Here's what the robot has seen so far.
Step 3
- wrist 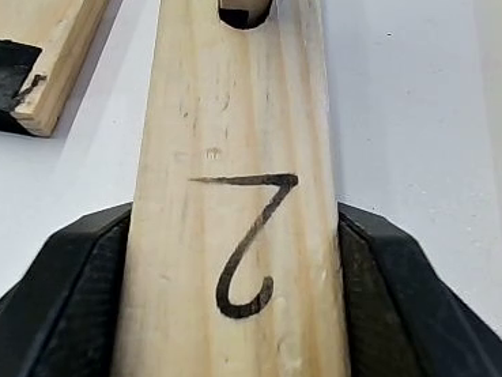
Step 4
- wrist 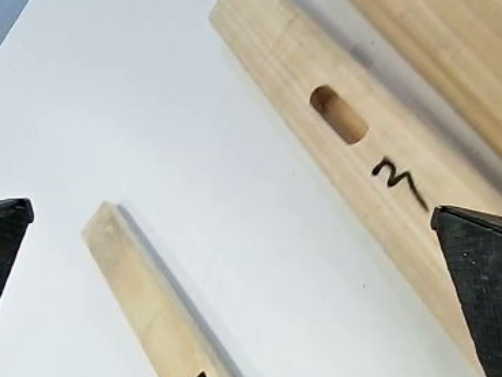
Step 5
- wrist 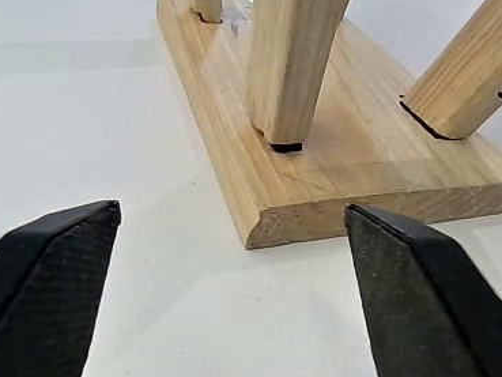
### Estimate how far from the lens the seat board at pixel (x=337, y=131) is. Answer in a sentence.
Relative to the camera, the seat board at pixel (x=337, y=131) sits at a depth of 20.3 centimeters.

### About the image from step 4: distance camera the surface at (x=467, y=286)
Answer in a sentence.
The scene depth at the surface at (x=467, y=286) is 8.3 centimeters.

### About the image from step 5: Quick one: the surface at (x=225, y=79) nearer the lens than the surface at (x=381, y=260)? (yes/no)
No.

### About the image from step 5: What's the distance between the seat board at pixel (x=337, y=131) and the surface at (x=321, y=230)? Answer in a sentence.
The Euclidean distance from the seat board at pixel (x=337, y=131) to the surface at (x=321, y=230) measures 5.3 centimeters.

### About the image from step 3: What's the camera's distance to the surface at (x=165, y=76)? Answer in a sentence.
Seen from the camera, the surface at (x=165, y=76) lies at a depth of 9.7 centimeters.

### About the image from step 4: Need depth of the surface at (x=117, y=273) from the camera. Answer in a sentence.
Looking through the camera, the surface at (x=117, y=273) is about 21.0 centimeters away.

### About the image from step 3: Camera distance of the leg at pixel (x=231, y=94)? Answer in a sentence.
The depth of the leg at pixel (x=231, y=94) is 9.6 centimeters.

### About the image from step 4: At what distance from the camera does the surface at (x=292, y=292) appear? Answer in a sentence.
The surface at (x=292, y=292) has a depth from the camera of 17.0 centimeters.

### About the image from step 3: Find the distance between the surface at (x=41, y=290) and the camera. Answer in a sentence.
Along the camera's viewing axis, the surface at (x=41, y=290) is 6.2 centimeters out.

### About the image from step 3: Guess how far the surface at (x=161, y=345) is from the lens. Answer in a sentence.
Seen from the camera, the surface at (x=161, y=345) lies at a depth of 7.5 centimeters.

